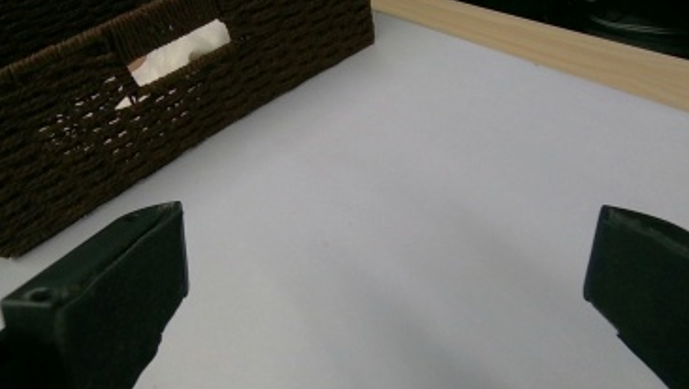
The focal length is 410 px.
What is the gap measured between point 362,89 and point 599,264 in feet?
1.03

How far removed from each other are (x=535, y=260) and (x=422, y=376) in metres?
0.09

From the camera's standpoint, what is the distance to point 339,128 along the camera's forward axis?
34.3 cm

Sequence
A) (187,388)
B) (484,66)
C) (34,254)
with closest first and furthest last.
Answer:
1. (187,388)
2. (34,254)
3. (484,66)

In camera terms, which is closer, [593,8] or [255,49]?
[255,49]

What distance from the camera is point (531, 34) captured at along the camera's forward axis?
419mm

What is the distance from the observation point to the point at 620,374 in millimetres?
191

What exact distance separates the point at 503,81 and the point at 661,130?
0.12 meters

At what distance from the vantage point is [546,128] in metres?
0.30

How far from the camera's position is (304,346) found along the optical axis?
224mm

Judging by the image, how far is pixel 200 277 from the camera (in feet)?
0.89

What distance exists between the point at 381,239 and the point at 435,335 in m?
0.07

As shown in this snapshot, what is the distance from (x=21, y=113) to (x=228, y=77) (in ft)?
0.48

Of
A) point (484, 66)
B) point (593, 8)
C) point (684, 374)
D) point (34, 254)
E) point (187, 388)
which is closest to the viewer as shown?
point (684, 374)

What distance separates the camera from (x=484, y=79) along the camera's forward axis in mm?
350

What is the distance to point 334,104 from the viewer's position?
366 mm

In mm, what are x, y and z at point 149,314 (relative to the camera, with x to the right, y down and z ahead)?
(-34, 21, 71)

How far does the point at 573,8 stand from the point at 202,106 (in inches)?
59.35

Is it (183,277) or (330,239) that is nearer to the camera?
(183,277)

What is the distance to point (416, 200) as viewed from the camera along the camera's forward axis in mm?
279

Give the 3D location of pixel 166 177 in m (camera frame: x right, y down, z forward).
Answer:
(-0.150, -0.014, 0.344)

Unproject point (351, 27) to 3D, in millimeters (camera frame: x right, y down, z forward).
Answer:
(6, -163, 394)

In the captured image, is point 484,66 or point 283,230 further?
point 484,66
